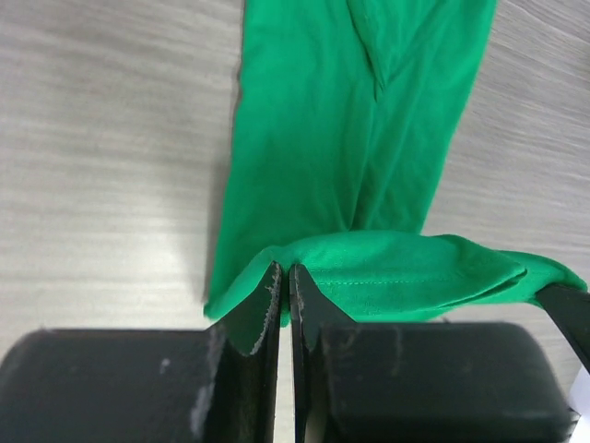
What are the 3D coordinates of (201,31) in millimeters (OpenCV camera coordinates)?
(-60, -122, 229)

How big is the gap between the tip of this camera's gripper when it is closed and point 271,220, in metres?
0.136

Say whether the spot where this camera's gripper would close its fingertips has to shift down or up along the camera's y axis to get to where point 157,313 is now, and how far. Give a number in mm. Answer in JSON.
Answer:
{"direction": "down", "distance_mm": 51}

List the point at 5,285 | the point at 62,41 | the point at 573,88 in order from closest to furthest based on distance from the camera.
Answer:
1. the point at 62,41
2. the point at 5,285
3. the point at 573,88

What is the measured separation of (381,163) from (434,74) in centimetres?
8.6

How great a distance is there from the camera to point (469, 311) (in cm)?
42.2

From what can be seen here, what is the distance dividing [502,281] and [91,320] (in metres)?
0.276

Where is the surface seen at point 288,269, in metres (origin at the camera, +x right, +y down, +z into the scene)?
(-0.003, 0.019, 0.146)

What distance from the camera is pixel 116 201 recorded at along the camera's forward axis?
24.3 centimetres

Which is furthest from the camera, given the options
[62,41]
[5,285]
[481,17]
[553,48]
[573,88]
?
[573,88]

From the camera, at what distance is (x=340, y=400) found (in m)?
0.035

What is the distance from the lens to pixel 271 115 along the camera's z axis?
0.854ft

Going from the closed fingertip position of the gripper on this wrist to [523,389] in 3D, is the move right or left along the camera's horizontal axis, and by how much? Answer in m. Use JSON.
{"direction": "right", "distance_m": 0.023}

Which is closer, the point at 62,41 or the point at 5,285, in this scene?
the point at 62,41

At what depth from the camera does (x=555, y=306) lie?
0.211 meters

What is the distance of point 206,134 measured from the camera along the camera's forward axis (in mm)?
251

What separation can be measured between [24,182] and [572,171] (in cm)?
52.5

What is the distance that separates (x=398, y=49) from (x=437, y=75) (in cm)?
4.6

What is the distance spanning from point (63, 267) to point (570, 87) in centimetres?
48.9

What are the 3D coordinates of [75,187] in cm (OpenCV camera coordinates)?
(-14.2, -2.3, 23.1)

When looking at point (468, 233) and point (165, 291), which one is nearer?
point (165, 291)

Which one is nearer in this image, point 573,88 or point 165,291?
point 165,291

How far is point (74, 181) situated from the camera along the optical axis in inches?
9.02

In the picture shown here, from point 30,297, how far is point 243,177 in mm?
165

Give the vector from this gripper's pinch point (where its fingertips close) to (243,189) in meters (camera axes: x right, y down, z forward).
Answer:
(-0.035, -0.043, 0.119)

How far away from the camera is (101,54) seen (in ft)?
0.701

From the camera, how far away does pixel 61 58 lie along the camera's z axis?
0.207 m
